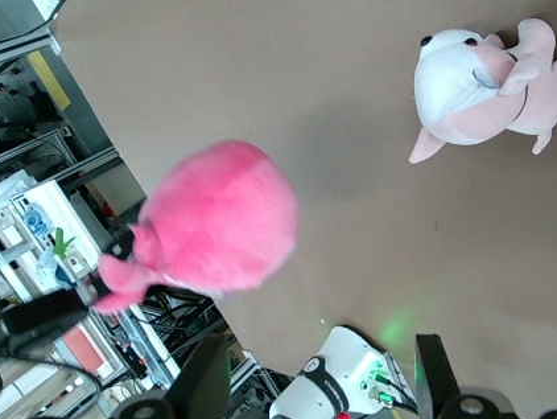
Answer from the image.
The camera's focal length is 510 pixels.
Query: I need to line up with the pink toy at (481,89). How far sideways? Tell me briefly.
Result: About 5.0 inches to the right.
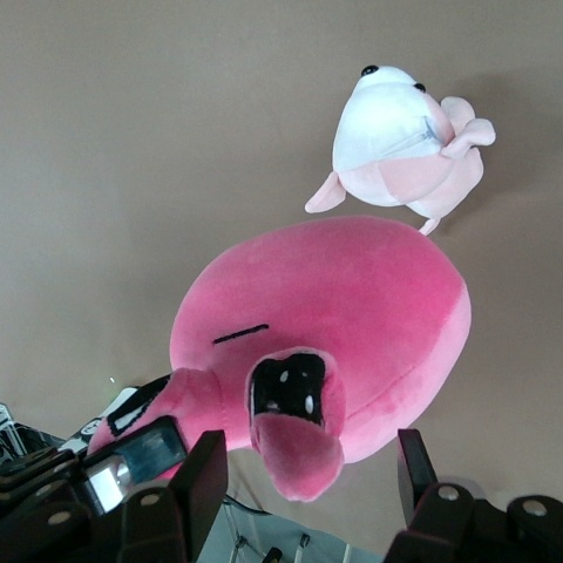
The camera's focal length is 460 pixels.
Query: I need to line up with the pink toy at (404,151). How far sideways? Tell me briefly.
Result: About 2.4 inches to the right.
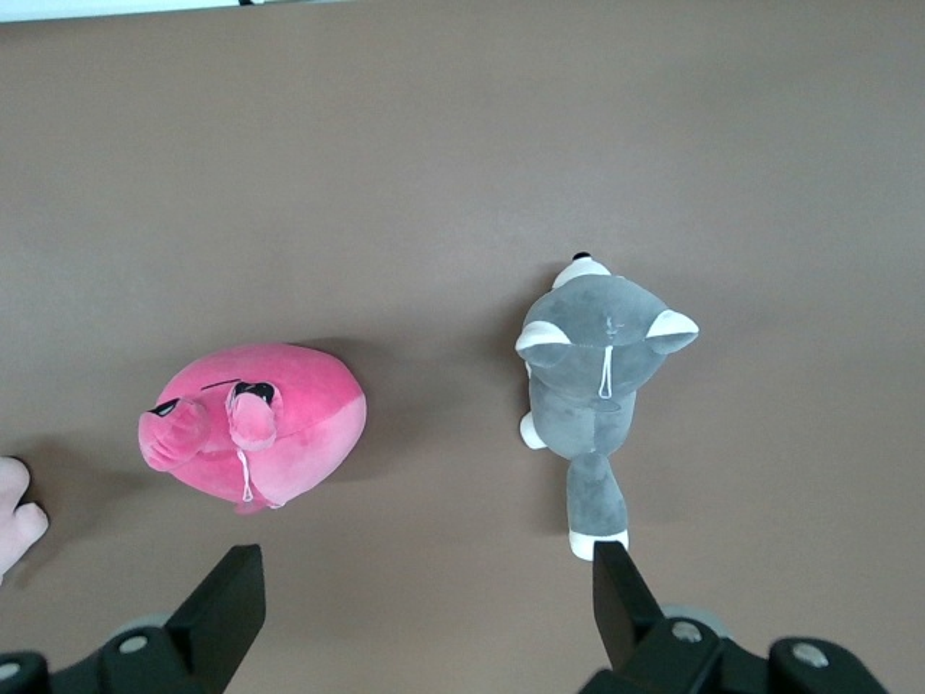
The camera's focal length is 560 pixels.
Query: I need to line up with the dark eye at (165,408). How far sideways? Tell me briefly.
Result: About 8.2 inches to the left.
